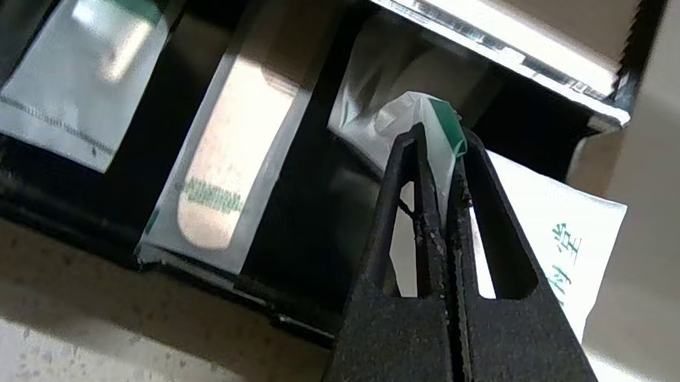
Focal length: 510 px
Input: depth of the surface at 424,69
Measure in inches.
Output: 8.1
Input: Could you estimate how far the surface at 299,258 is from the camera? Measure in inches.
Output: 8.1
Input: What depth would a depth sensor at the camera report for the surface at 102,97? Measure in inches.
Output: 7.9
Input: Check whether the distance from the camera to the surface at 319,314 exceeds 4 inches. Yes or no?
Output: yes
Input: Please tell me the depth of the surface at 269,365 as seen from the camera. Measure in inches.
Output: 8.4
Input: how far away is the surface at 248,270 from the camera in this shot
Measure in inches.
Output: 8.0
